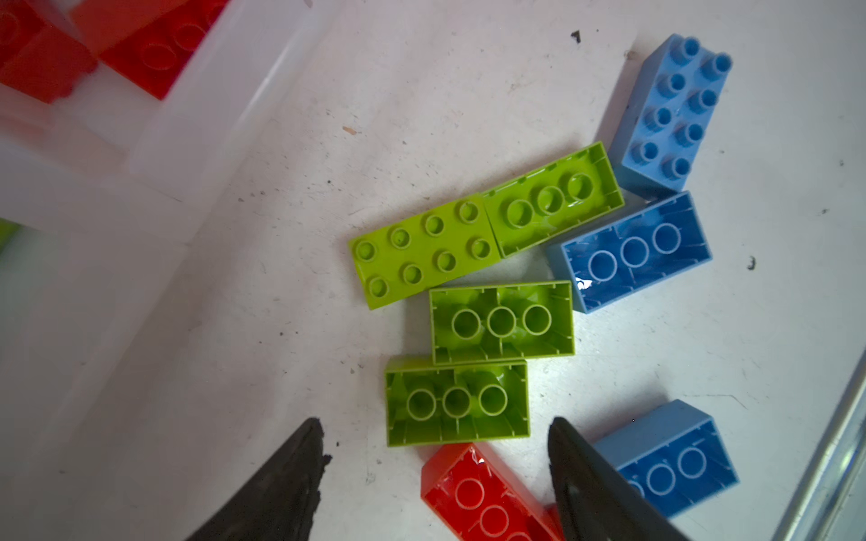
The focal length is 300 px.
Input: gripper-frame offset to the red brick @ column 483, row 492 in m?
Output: Approximately 0.022 metres to the right, 0.057 metres down and 0.017 metres forward.
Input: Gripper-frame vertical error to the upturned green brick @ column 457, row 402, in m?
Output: For the arm to point straight at the upturned green brick @ column 457, row 402, its up/down shift in the end effector's frame is 0.028 metres down.
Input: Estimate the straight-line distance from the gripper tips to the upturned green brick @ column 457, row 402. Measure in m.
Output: About 0.047 metres straight-line.
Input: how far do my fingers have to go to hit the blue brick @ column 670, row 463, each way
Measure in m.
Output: 0.109 metres to the right, 0.052 metres down and 0.024 metres forward from the fingertips.
